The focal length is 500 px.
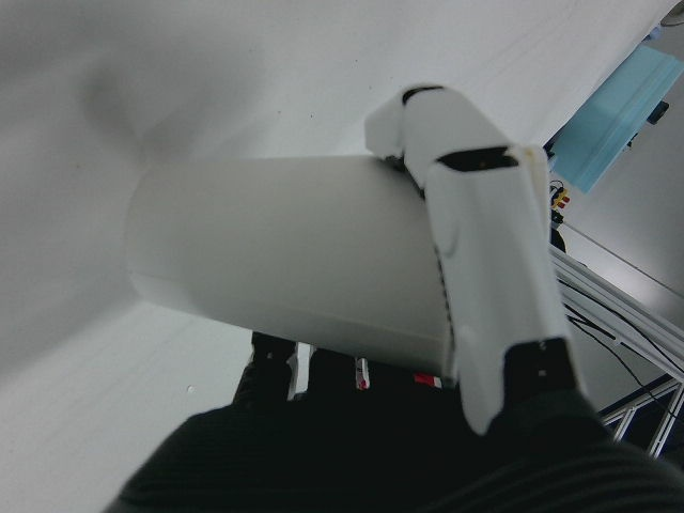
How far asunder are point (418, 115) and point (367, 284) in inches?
1.53

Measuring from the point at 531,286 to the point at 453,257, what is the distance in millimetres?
14

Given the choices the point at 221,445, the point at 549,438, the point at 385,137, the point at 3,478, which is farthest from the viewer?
the point at 3,478

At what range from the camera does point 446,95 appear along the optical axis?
103mm

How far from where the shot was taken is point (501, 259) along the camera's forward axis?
8.1cm

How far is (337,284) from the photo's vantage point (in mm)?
118

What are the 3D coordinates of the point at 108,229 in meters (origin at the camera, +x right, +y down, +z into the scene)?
(-0.091, -0.012, 0.192)

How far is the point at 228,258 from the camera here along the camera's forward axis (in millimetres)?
138

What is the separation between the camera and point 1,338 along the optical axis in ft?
0.599

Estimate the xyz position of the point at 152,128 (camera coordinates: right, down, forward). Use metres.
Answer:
(-0.069, -0.048, 0.179)

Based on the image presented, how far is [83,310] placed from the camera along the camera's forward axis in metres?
0.208

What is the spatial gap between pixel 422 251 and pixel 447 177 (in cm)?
2.6

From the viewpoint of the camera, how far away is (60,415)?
0.790 ft

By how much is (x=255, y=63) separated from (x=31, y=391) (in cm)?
17.0

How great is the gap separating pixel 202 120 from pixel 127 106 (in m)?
0.035

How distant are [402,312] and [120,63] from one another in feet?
0.386

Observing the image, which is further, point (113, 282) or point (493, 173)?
point (113, 282)

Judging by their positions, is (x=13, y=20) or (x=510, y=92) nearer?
(x=13, y=20)

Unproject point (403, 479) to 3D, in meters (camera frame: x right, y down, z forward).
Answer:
(0.010, 0.035, 0.080)

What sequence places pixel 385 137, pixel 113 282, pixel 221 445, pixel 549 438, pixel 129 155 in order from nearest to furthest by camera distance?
pixel 549 438
pixel 221 445
pixel 385 137
pixel 129 155
pixel 113 282

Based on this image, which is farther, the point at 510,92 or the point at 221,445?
the point at 510,92

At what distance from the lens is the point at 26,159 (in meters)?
0.149

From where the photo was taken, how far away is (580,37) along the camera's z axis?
0.628 m
